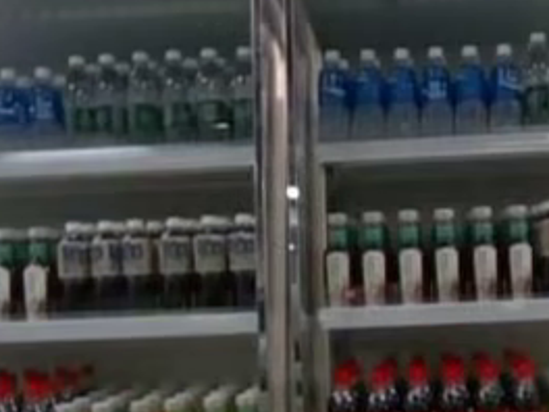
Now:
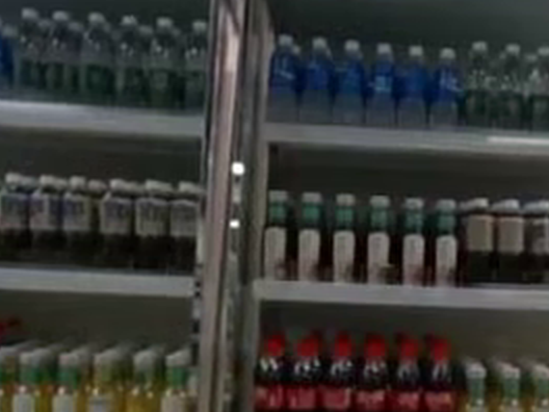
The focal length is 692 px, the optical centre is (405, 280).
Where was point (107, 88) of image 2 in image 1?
[156, 126]
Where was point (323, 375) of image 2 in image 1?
[400, 404]
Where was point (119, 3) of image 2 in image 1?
[162, 38]
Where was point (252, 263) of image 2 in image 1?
[317, 291]
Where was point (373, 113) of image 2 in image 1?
[429, 122]
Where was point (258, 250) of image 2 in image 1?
[322, 278]
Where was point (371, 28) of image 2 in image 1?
[420, 32]
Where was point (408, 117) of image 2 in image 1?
[467, 122]
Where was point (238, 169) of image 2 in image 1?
[293, 195]
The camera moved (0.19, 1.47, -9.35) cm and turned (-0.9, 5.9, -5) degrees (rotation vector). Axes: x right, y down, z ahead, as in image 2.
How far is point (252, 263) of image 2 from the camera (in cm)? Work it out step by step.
Same point in image 1: (317, 291)
Lens distortion: small
With the camera's turn undone = (317, 291) rotated by (0.9, -5.9, 5) degrees = (243, 269)
Disparity in x = 243 - 252 = -9 px, too small to triangulate
Depth by eye ≈ 143.5 cm
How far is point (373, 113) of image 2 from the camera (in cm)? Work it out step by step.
Same point in image 1: (429, 122)
Lens distortion: small
With the camera's turn undone = (429, 122) rotated by (0.9, -5.9, 5) degrees = (372, 110)
Disparity in y = 110 - 113 = -3 px, too small to triangulate
Depth by eye ≈ 153.0 cm
